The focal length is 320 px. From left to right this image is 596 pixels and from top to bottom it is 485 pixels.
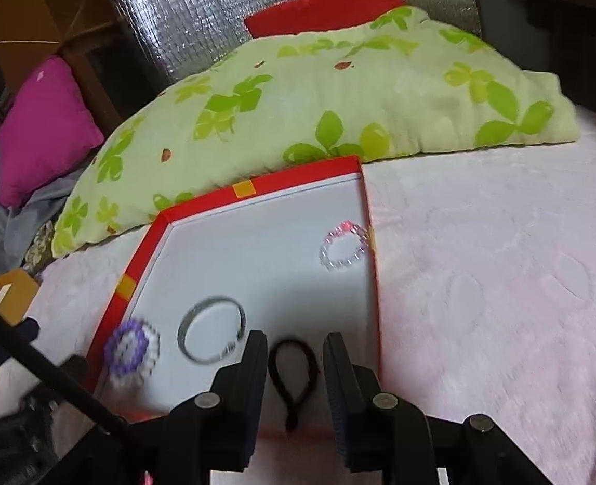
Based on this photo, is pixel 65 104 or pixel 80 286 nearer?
pixel 80 286

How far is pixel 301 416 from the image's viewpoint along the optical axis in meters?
0.180

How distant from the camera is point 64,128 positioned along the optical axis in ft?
2.052

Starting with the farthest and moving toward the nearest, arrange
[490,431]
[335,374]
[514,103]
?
[514,103]
[335,374]
[490,431]

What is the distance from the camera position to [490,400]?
15.0 cm

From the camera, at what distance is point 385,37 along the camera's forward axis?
0.374m

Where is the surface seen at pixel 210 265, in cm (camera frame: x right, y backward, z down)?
(-9.0, -32.0, 2.3)

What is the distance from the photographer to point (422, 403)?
16.5 centimetres

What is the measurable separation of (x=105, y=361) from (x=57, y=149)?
2.216 feet

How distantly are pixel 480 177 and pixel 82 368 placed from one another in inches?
15.05

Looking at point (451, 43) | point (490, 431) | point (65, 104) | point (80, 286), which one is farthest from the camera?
point (65, 104)

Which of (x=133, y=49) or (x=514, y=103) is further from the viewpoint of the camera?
(x=133, y=49)

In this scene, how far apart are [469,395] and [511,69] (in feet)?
1.229

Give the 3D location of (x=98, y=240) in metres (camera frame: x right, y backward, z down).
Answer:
(-0.346, -0.480, -0.007)

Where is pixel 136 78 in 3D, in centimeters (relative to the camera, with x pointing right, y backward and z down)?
(-54.0, -88.1, -56.2)

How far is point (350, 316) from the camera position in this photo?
22.4cm

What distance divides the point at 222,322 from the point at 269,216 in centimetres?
13.1

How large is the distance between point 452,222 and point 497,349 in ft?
0.410

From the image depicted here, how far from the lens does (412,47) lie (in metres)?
0.348

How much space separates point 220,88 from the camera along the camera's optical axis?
1.420ft

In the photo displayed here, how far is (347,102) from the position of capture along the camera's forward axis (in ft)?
1.049

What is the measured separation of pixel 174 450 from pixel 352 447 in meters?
0.044

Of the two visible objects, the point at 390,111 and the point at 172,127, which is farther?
the point at 172,127
